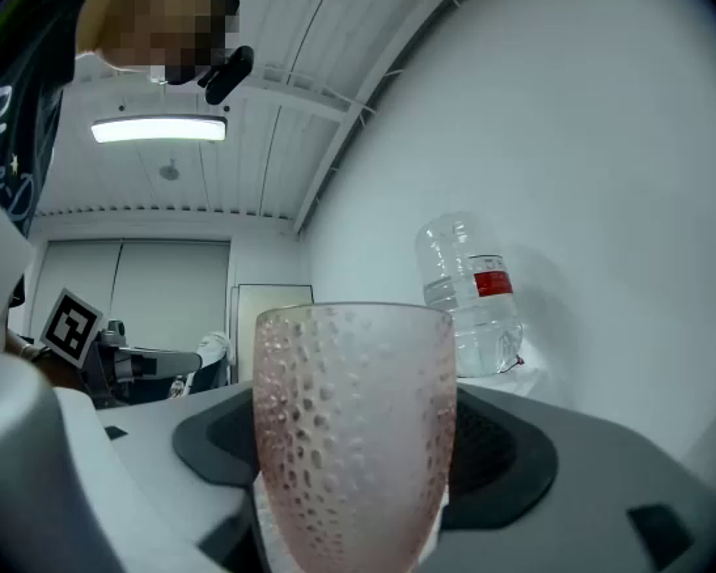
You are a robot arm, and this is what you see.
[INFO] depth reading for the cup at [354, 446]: 5.5 centimetres.
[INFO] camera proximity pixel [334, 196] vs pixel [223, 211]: Pixel [334, 196].
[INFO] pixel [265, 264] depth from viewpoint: 236.9 centimetres.
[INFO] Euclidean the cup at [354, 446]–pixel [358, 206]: 160.8 centimetres.
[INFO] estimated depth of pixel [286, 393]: 6.3 centimetres.
